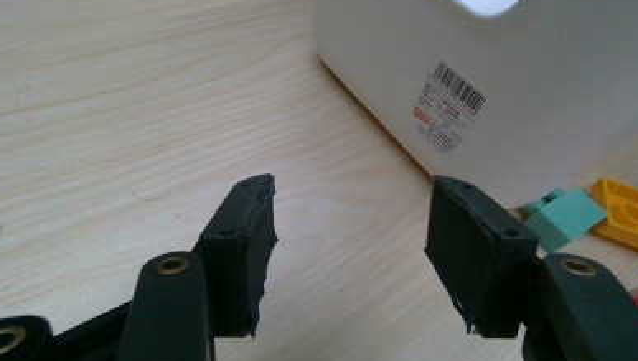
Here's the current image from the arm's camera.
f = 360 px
| distance camera to the surface at column 338, row 155 | 0.192 m |
| depth reading for the surface at column 490, row 124 | 0.136 m |
| straight-line distance the surface at column 338, row 155 to the surface at column 234, row 165 | 0.054 m |
| the surface at column 615, row 267 camera distance | 0.170 m |
